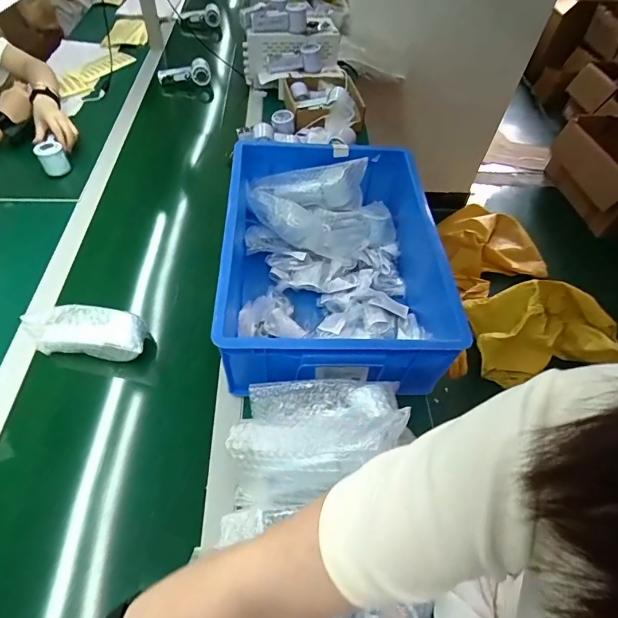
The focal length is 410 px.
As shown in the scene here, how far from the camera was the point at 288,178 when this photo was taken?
31.14 inches

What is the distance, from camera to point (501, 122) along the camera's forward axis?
89.97 inches

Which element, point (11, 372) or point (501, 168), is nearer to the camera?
point (11, 372)

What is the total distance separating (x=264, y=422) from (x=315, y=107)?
2.960ft

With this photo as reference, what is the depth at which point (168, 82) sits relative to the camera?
119.0 cm

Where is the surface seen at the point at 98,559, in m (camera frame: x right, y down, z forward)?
(-0.445, 0.529, 0.858)

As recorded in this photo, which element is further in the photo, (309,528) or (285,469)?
(285,469)

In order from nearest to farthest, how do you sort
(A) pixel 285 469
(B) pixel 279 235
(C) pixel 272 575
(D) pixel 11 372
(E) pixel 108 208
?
(C) pixel 272 575, (A) pixel 285 469, (D) pixel 11 372, (B) pixel 279 235, (E) pixel 108 208

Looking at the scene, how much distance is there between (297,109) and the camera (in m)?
1.09

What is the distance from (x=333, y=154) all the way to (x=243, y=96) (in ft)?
2.15

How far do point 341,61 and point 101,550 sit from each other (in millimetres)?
1445

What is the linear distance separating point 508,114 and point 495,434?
8.515 ft

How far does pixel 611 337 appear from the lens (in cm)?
152.6

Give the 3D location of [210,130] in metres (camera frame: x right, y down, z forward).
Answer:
(-0.352, -0.637, 1.451)

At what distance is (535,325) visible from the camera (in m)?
1.53

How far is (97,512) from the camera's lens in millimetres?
868

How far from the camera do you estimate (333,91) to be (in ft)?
3.48

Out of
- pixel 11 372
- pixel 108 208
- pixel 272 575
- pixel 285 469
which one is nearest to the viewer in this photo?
pixel 272 575

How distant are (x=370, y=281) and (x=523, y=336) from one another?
1.05 meters

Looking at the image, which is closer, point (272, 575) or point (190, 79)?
point (272, 575)

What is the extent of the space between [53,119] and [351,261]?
758 mm

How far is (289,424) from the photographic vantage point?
1.508 feet

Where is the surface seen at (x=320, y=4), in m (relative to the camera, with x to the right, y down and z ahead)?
(0.037, -1.019, 1.359)
